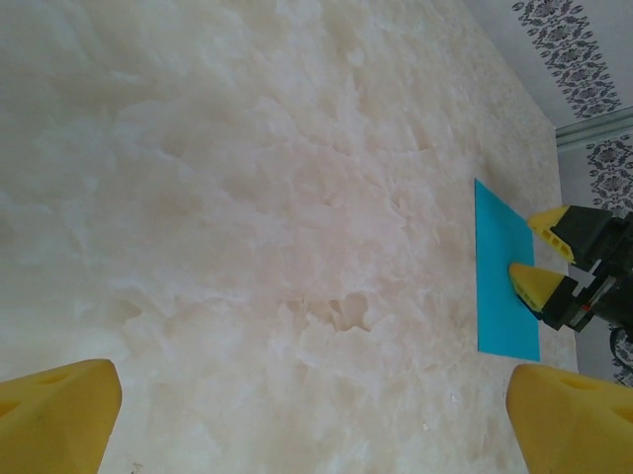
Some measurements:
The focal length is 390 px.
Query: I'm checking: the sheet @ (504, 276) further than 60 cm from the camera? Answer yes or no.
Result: No.
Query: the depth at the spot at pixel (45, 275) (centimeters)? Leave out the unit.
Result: 15
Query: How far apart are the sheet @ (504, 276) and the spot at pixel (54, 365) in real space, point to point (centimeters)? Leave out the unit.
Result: 47
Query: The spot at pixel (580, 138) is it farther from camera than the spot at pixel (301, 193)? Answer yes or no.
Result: Yes.
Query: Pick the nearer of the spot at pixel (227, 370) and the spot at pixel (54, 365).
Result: spot at pixel (54, 365)
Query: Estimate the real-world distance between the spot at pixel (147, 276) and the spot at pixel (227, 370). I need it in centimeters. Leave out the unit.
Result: 6
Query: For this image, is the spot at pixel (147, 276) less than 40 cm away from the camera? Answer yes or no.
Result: Yes.
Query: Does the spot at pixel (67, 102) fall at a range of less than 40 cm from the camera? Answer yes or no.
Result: Yes.
